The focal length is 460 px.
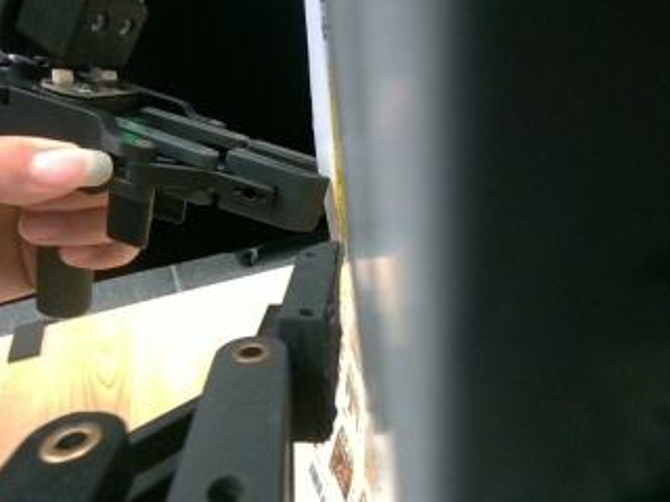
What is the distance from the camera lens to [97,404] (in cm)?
30.2

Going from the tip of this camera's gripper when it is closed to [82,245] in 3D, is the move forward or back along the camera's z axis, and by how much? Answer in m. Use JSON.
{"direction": "forward", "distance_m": 0.090}

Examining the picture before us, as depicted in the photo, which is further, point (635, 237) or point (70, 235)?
point (70, 235)

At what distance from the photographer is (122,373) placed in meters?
0.327

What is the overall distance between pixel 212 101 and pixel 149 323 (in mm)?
940

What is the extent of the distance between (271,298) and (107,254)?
0.206 m

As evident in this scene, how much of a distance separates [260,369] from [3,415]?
309mm

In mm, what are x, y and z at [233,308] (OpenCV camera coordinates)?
(-86, 49, 393)

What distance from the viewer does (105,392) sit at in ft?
1.022

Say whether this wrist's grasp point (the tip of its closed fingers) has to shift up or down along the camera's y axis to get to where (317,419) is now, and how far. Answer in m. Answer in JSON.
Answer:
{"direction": "down", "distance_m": 0.026}

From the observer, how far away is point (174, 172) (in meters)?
0.166

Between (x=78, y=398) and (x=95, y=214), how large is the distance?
174 millimetres

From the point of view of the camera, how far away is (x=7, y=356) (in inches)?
13.62

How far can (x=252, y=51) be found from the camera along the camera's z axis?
1173mm

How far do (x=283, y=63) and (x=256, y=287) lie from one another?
3.159 feet

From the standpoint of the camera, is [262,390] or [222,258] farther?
[222,258]

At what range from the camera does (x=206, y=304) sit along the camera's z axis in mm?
400

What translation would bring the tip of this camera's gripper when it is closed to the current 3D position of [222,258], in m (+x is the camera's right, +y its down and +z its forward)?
(-0.408, 0.020, 1.518)

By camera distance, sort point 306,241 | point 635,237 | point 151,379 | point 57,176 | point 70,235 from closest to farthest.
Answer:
1. point 635,237
2. point 57,176
3. point 70,235
4. point 151,379
5. point 306,241

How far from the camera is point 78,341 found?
35.9 cm

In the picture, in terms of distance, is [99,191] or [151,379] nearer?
[99,191]

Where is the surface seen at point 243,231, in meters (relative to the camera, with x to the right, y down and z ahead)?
(-0.295, -0.065, 1.499)

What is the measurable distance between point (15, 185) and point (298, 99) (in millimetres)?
1194

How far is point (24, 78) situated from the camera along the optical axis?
0.567ft

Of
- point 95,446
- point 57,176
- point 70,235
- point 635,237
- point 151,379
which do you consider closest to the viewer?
point 635,237

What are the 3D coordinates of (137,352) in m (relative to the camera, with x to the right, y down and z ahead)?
(-0.147, 0.076, 0.346)

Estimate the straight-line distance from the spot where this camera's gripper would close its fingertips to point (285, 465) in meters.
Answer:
0.060
